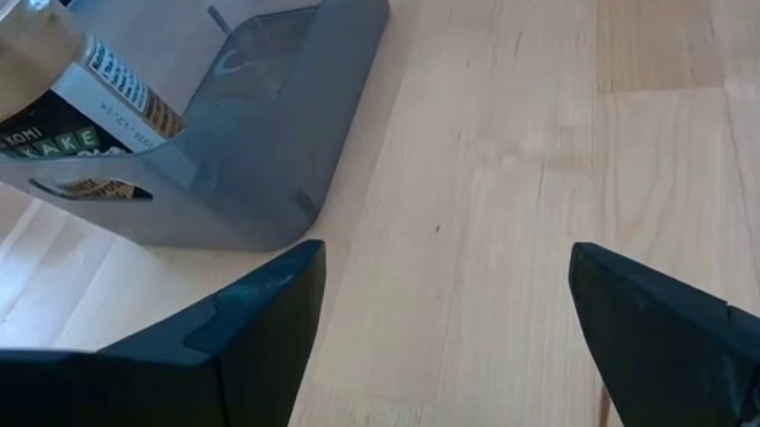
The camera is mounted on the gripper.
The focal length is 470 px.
For 'the gripper does not have the tan-lidded jar on its ___ side' to be inaccurate in the camera view, which word goes in the blank, right or left?

Left

Answer true or false: in the wrist camera view, the gripper is to the left of the tan-lidded jar.

False

